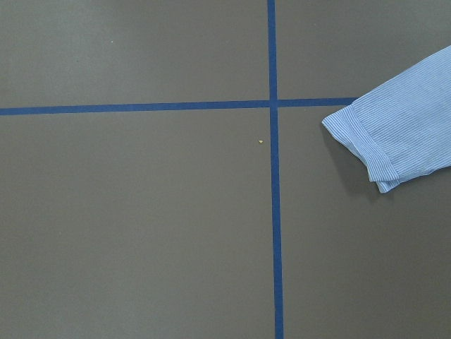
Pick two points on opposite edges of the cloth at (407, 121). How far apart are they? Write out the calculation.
Physical size ~ 12.3 cm
Edge pixels: (385, 83), (436, 170)
Apparent size = sqrt((436 - 385)**2 + (170 - 83)**2) = 101 px
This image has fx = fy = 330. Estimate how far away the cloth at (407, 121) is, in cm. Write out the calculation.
Depth = focal length * physical size / apparent size = 330 * 12.3 / 101 = 40.2 cm
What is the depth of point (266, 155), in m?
0.416
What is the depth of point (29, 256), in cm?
42.1
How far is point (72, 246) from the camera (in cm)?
41.9
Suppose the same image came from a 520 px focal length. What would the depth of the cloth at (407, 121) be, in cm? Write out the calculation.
Depth = focal length * physical size / apparent size = 520 * 12.3 / 101 = 63.3 cm
